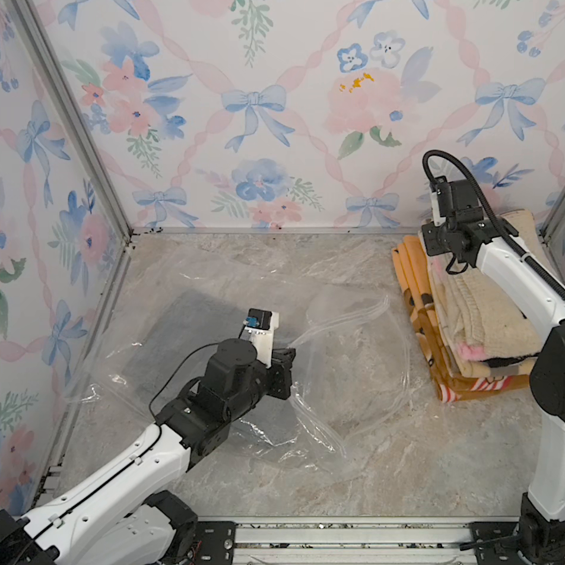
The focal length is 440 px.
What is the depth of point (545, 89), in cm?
96.0
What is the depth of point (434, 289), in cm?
103.0
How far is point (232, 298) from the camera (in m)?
1.096
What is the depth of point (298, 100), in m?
0.982
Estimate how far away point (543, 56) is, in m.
0.906
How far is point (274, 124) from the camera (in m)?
1.030
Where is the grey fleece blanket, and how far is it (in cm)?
(177, 326), 98.9 cm
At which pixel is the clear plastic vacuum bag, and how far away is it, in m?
(353, 356), 0.995 m
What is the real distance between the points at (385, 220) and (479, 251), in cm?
59.5
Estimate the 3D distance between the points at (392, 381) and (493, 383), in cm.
20.3
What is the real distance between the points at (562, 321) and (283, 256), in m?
0.754
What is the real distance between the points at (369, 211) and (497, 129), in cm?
37.5
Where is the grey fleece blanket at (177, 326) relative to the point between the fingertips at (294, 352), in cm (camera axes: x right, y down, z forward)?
-26.8, -2.8, 17.6
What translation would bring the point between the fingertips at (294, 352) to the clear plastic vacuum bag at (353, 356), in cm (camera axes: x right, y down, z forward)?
12.6, 4.0, 18.2
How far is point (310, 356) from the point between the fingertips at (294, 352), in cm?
6.8
